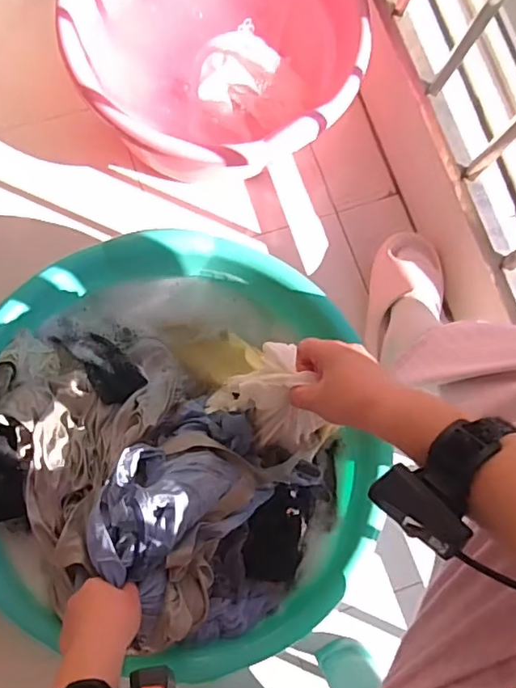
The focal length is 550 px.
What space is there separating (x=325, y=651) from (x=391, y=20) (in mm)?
890

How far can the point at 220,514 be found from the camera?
0.586 meters

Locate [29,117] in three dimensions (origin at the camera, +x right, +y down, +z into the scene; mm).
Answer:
(-389, -377, 937)

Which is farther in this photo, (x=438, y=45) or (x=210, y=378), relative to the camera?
(x=438, y=45)

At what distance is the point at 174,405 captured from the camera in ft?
2.278

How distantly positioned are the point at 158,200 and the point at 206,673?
0.700 meters

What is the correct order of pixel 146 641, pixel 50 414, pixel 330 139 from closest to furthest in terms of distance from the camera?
pixel 146 641, pixel 50 414, pixel 330 139

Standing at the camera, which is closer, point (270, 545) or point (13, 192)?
point (270, 545)

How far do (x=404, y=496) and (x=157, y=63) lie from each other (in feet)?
2.548

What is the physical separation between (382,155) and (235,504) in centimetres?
67.7

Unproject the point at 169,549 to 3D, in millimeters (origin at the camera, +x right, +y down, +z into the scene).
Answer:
(-93, 216, 548)

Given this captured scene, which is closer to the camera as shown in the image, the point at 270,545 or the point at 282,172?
the point at 270,545

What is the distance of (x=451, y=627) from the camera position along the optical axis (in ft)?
1.493

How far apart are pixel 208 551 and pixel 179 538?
51mm

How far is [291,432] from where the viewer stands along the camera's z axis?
58.1cm

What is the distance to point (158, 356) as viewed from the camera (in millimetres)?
722

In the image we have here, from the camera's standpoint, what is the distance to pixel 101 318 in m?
0.725

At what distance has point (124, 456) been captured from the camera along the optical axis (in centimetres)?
58.9

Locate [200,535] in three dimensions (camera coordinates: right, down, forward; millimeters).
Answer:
(-64, 211, 578)

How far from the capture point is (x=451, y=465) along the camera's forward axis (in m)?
0.398

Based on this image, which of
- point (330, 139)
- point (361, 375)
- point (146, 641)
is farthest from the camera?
point (330, 139)

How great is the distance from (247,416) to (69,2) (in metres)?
0.661

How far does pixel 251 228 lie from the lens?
94.3 centimetres
